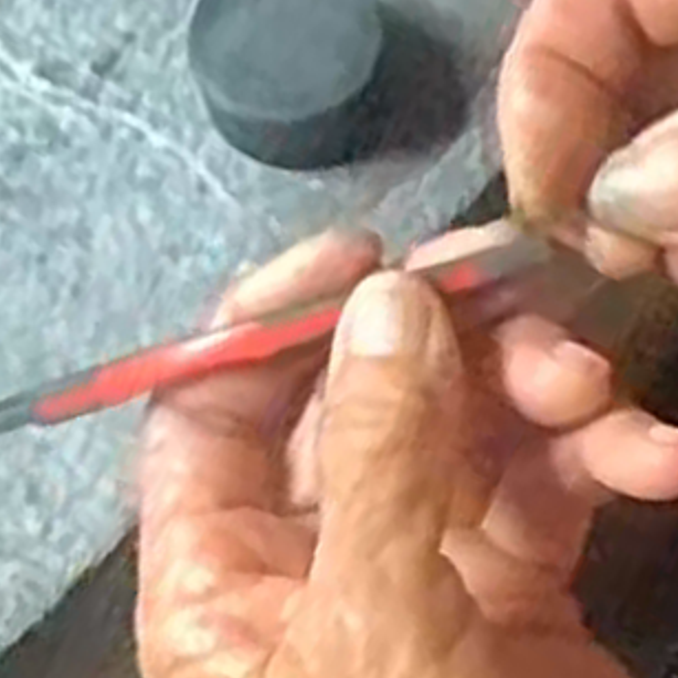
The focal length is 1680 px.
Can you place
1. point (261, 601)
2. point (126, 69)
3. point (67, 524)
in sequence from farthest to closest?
point (126, 69) → point (67, 524) → point (261, 601)

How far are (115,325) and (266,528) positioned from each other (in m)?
0.09

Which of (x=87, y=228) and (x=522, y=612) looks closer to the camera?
(x=522, y=612)

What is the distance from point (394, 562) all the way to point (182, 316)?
12.8cm

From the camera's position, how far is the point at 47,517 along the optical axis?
32.2cm

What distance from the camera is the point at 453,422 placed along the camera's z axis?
0.770 ft

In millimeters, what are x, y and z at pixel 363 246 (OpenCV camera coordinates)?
(4, -14, 258)

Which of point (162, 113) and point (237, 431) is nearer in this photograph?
point (237, 431)

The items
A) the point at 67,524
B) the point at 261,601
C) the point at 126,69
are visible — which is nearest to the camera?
the point at 261,601

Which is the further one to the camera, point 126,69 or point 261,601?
point 126,69

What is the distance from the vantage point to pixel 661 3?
0.24 meters

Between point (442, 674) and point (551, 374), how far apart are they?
5.3cm

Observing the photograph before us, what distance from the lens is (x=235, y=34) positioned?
1.091 ft

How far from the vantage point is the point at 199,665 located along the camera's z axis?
0.777ft

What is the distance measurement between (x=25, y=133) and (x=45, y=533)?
0.276 ft

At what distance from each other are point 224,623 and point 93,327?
11.1 cm

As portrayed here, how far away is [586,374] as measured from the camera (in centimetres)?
24.4

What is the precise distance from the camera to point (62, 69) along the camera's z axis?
356mm

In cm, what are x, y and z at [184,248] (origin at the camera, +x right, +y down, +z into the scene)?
(-3.0, -1.8, 34.1)

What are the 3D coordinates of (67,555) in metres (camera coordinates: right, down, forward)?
(-0.051, 0.041, 0.320)

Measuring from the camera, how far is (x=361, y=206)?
0.34 m

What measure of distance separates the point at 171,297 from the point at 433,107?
67 millimetres

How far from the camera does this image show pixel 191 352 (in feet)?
0.85
